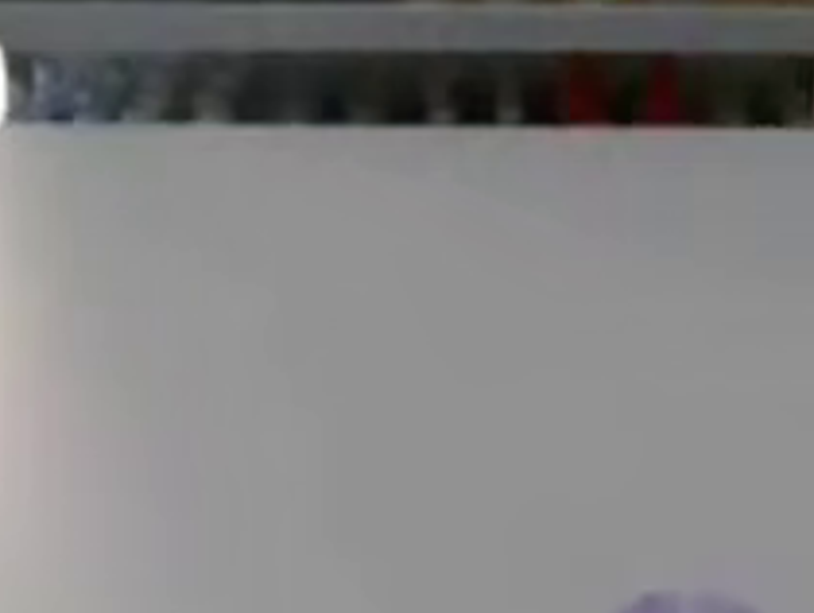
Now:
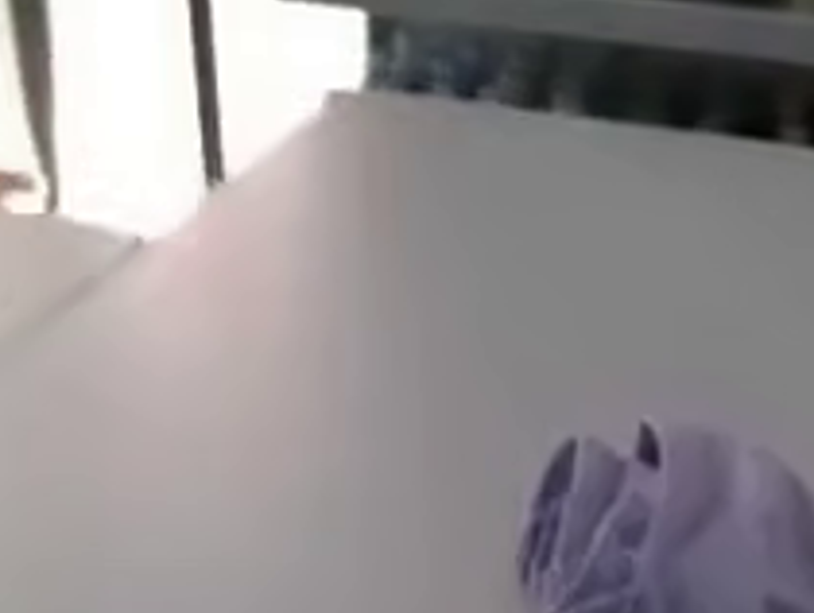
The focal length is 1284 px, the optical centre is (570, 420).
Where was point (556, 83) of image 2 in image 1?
[197, 95]
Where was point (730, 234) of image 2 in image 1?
[304, 217]
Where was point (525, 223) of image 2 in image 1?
[101, 233]
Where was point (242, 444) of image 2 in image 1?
out of view
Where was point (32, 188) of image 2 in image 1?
out of view
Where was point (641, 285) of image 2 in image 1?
[213, 276]
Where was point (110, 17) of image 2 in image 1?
out of view
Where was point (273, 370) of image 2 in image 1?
out of view
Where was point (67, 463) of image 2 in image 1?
out of view
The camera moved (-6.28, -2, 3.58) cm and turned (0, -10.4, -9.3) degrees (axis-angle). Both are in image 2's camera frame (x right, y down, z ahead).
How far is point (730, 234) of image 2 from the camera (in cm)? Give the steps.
Match in image 1: (304, 217)
Lens distortion: small
With the camera's turn undone = (304, 217) rotated by (0, 10.4, 9.3) degrees = (575, 200)
Parallax in x = 575 - 730 = -155 px
Pixels from centre = 575 - 570 = 5 px
Depth = (focal length · move right - pixels from centre · move ahead) / parallax = (1284 · (-6.28) - 5 · 3.58) / (-155) = (-8063.52 - 17.9) / (-155) = -8081.42 / (-155) = 52.1 cm
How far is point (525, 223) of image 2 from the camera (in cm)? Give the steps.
Match in image 1: (101, 233)
Lens distortion: small
With the camera's turn undone = (101, 233) rotated by (0, 10.4, 9.3) degrees = (384, 190)
Parallax in x = 384 - 525 = -141 px
Pixels from centre = 384 - 570 = -186 px
Depth = (focal length · move right - pixels from centre · move ahead) / parallax = (1284 · (-6.28) - (-186) · 3.58) / (-141) = (-8063.52 - (-665.88)) / (-141) = -7397.64 / (-141) = 52.5 cm
